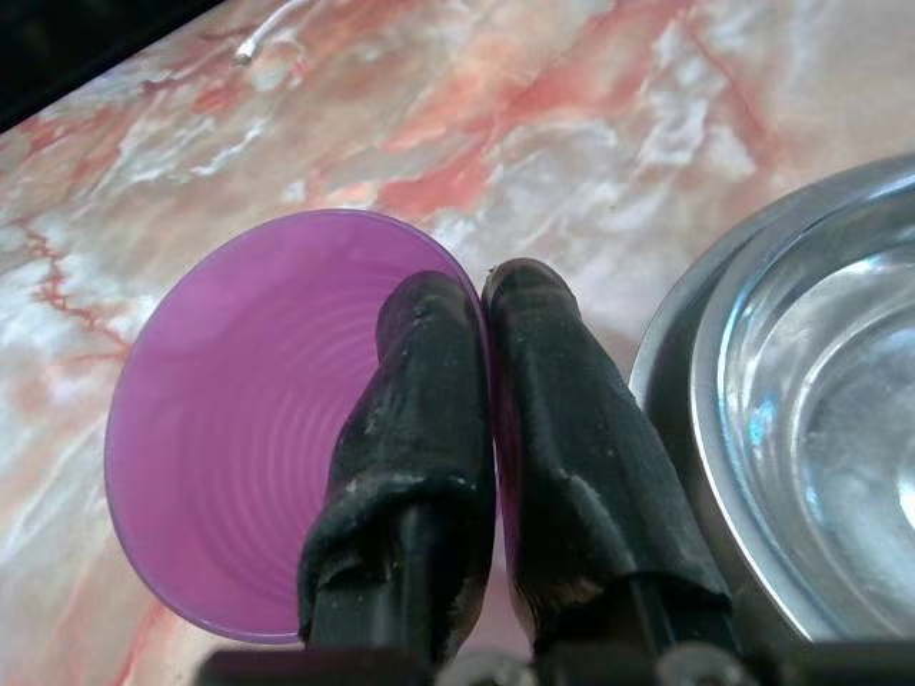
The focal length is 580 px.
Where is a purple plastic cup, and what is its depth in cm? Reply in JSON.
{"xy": [243, 415], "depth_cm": 13.3}
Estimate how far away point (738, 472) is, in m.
0.120
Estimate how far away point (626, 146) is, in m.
0.267
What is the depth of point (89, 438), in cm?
26.0
